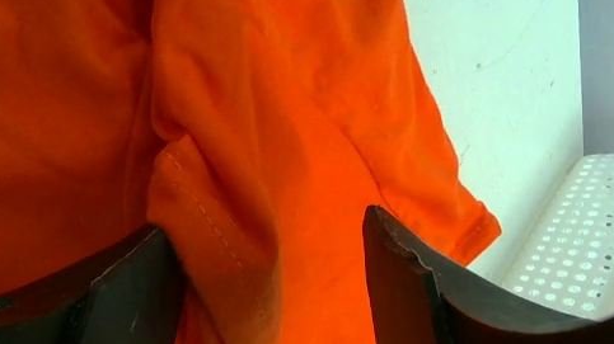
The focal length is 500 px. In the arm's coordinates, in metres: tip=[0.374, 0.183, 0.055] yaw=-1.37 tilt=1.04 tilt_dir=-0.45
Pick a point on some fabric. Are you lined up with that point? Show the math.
Fabric: at (141, 34)
Going straight down, the gripper lands at: (272, 216)
Error right in the picture ≈ -0.030 m
Error up in the picture ≈ 0.053 m
Picture right, in the arm's axes = (cos(yaw), sin(yaw)) = (cos(-1.37), sin(-1.37)) = (0.199, -0.980)
Picture up, in the arm's axes = (-sin(yaw), cos(yaw)) = (0.980, 0.199)
Move = error right × picture right + error up × picture up = -0.030 × (0.199, -0.980) + 0.053 × (0.980, 0.199) = (0.046, 0.040) m
Goal = tip + move = (0.374, 0.183) + (0.046, 0.040) = (0.420, 0.223) m
Distance to move = √(0.046² + 0.040²) = 0.061 m
Lined up (within 0.02 m)? 0.061 ≥ 0.02, so no
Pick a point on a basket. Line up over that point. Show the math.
Basket: at (605, 253)
Going straight down, the gripper lands at: (272, 216)
Error right in the picture ≈ 0.296 m
Error up in the picture ≈ -0.074 m
Picture right, in the arm's axes = (cos(yaw), sin(yaw)) = (cos(-1.37), sin(-1.37)) = (0.199, -0.980)
Picture up, in the arm's axes = (-sin(yaw), cos(yaw)) = (0.980, 0.199)
Move = error right × picture right + error up × picture up = 0.296 × (0.199, -0.980) + (-0.074) × (0.980, 0.199) = (-0.014, -0.305) m
Goal = tip + move = (0.374, 0.183) + (-0.014, -0.305) = (0.360, -0.122) m
Distance to move = √((-0.014)² + (-0.305)²) = 0.305 m
Lined up already (within 0.02 m)? 0.305 ≥ 0.02, so no
